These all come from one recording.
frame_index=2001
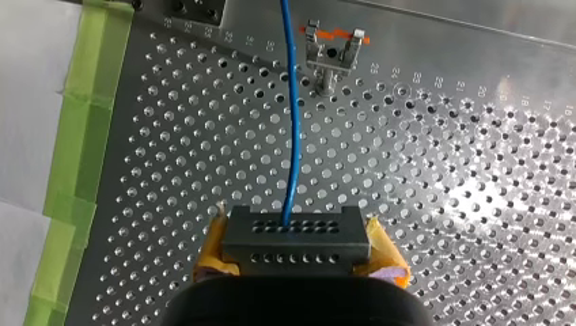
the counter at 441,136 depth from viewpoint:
0.381 m
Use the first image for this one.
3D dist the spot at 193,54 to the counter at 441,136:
0.246 m
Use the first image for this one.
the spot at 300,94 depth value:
0.386 m
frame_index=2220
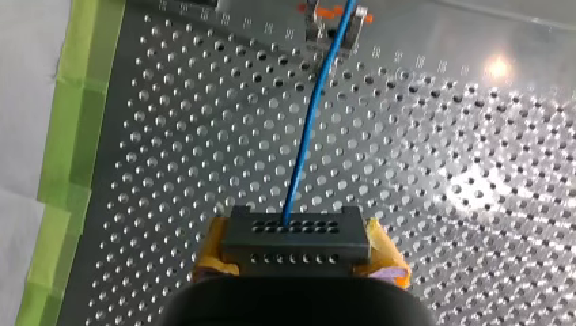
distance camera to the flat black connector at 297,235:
0.122 m
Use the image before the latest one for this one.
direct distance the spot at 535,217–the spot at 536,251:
0.032 m
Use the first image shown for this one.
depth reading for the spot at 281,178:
0.390 m
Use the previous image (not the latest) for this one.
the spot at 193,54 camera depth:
0.389 m
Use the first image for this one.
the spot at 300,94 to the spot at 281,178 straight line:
0.082 m
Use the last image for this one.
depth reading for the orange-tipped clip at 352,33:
0.237 m
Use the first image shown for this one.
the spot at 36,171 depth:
0.403 m
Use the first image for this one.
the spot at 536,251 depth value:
0.382 m
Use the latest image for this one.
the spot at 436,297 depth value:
0.383 m
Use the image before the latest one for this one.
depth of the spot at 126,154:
0.397 m
